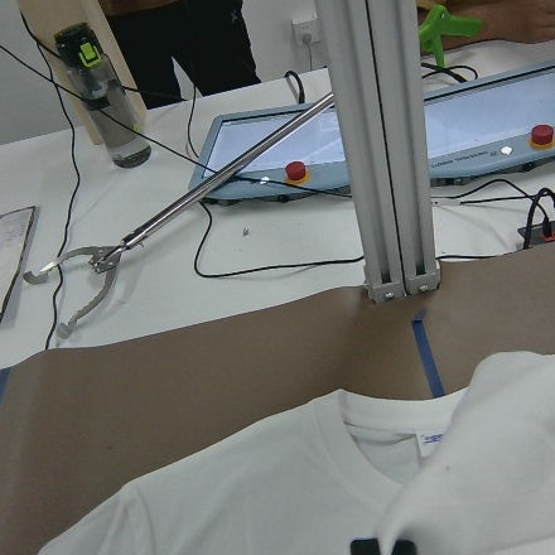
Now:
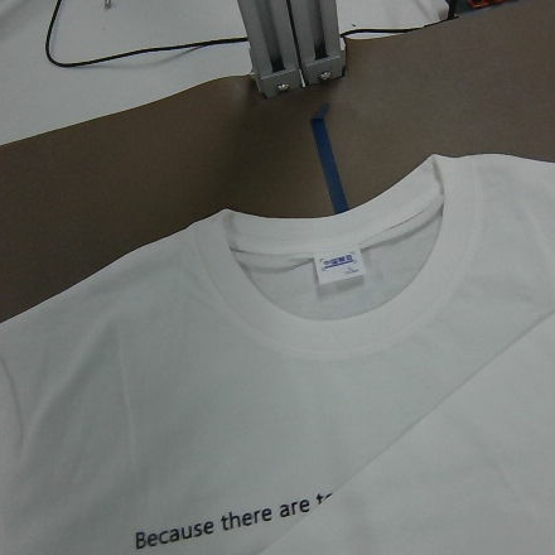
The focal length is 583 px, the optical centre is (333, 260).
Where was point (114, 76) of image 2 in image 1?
[246, 285]
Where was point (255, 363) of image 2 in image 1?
[362, 524]
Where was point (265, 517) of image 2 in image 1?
out of view
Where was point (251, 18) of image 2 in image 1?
[369, 243]
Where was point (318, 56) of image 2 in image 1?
[418, 273]
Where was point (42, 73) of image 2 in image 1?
[189, 282]
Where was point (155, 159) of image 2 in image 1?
[285, 347]
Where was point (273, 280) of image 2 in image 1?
[379, 451]
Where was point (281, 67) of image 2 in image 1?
[389, 280]
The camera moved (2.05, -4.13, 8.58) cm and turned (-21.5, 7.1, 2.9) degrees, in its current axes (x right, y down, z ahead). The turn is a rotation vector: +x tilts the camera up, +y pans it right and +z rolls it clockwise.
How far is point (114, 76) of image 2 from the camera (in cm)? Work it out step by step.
Same point in image 1: (246, 285)
Lens distortion: small
Corrected for the turn = (246, 285) rotated by (21.5, -7.1, -2.9) degrees = (158, 63)
Parallax in x = 158 - 114 = 44 px
Pixels from centre = 158 - 333 = -175 px
Depth = (focal length * move right - pixels from centre * move ahead) / parallax = (583 * 2.05 - (-175) * 8.58) / 44 = (1195.15 - (-1501.5)) / 44 = 2696.65 / 44 = 61.3 cm
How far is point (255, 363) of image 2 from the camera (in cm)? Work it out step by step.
Same point in image 1: (362, 524)
Lens distortion: small
Corrected for the turn = (362, 524) rotated by (21.5, -7.1, -2.9) degrees = (296, 289)
Parallax in y = 289 - 363 = -74 px
Pixels from centre = 289 - 260 = 29 px
Depth = (focal length * move down - pixels from centre * move ahead) / parallax = (583 * (-4.13) - 29 * 8.58) / (-74) = (-2407.79 - 248.82) / (-74) = -2656.61 / (-74) = 35.9 cm
